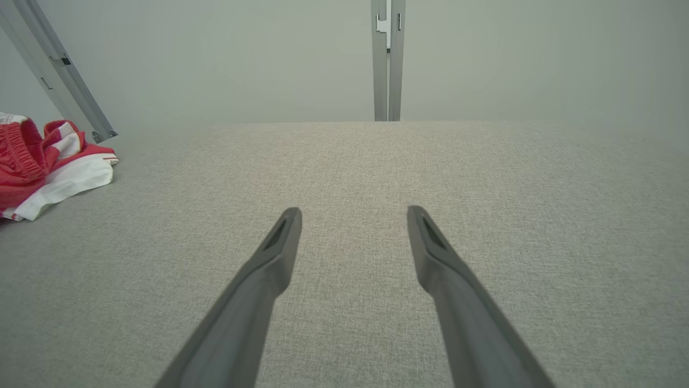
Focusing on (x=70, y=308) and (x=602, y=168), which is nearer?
(x=70, y=308)

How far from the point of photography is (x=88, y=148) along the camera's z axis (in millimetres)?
410

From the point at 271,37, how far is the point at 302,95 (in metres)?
0.17

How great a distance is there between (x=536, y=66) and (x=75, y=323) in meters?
0.93

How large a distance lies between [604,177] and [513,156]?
0.321 feet

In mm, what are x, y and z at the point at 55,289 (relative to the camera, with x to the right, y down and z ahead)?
(-287, 95, 247)

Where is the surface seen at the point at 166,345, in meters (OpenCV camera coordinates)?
(-0.139, 0.119, 0.201)

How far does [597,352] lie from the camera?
0.550 ft

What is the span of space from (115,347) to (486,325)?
277mm

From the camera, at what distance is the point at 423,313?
0.646ft

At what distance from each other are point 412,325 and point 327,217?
0.13m

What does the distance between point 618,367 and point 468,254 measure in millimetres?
116

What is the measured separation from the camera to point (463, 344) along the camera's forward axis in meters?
0.06

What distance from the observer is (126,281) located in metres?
0.24

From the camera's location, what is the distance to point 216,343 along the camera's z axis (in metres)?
0.06

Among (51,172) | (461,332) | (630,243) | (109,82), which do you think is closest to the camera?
(461,332)

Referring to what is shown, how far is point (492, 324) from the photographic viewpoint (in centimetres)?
6.1

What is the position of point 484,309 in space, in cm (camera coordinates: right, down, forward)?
(3.4, 2.9, 6.5)

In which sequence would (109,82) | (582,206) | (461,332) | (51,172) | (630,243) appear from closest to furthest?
(461,332) → (630,243) → (582,206) → (51,172) → (109,82)

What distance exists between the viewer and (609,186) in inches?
11.18

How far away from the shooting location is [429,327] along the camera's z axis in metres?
0.19

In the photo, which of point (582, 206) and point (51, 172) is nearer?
point (582, 206)

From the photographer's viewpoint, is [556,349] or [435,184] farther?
[435,184]
